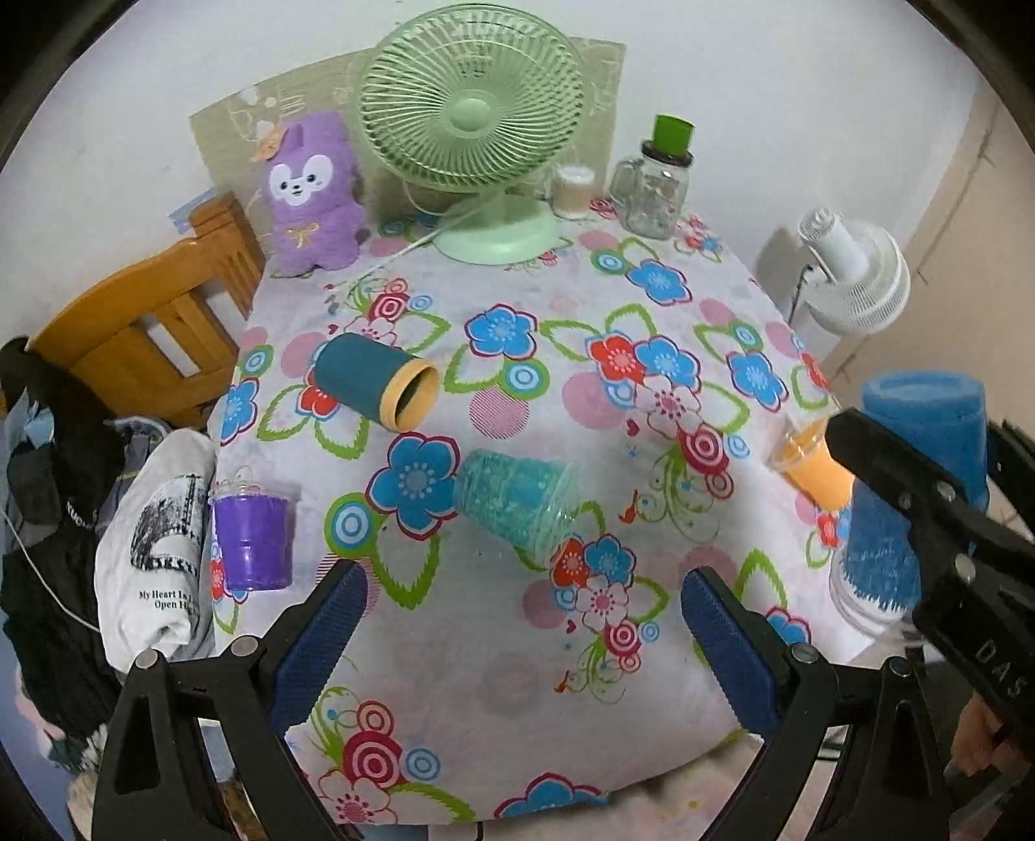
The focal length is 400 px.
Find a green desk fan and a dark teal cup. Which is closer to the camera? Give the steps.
Green desk fan: pixel (473, 123), depth: about 25.8 cm
Dark teal cup: pixel (375, 381), depth: about 30.7 cm
Depths: 25.8 < 30.7
Answer: green desk fan
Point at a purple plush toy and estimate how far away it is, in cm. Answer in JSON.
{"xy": [310, 195], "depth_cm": 36.4}
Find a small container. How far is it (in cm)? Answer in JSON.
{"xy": [571, 191], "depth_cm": 47.6}
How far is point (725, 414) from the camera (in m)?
0.364
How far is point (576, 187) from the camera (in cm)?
46.9
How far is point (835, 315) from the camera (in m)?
0.593
